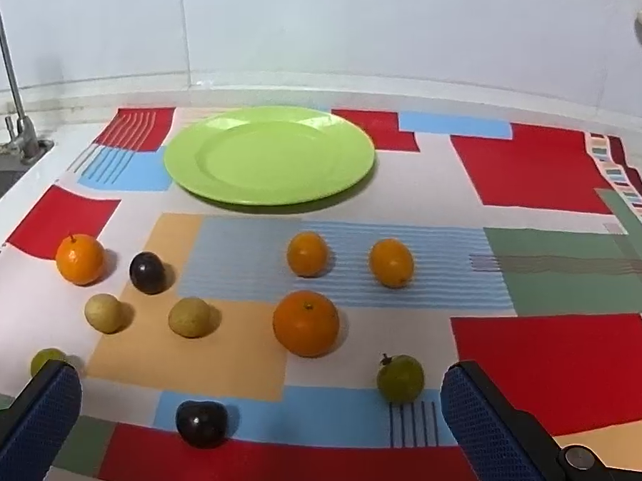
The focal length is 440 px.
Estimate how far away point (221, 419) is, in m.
0.218
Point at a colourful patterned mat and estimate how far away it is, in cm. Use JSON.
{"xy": [562, 370], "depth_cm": 23.7}
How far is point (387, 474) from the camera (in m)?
0.199
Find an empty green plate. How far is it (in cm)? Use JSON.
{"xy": [271, 155], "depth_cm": 46.8}
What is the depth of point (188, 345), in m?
0.276
